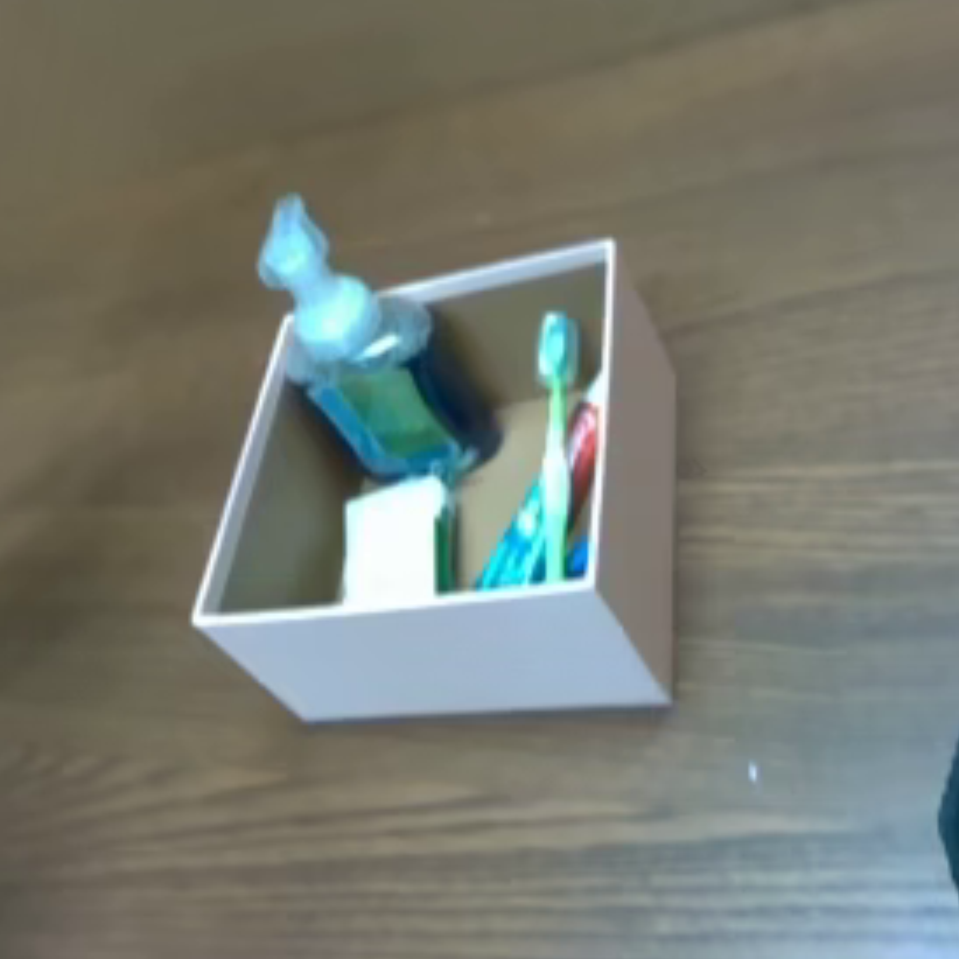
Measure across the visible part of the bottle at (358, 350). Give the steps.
Physical span ≈ 6.9 cm
Edges: (310, 391), (415, 303)
Span in pixels = √((415 − 310)² + (391 − 303)²) = 137 px
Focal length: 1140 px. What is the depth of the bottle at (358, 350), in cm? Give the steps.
Depth = focal length × physical span ÷ span in pixels = 1140 × 6.9 ÷ 137 = 57.4 cm
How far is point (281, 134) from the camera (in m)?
0.96
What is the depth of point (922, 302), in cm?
56.0
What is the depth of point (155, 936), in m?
0.52
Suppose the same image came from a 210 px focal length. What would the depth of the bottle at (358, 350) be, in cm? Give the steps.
Depth = focal length × physical span ÷ span in pixels = 210 × 6.9 ÷ 137 = 10.6 cm
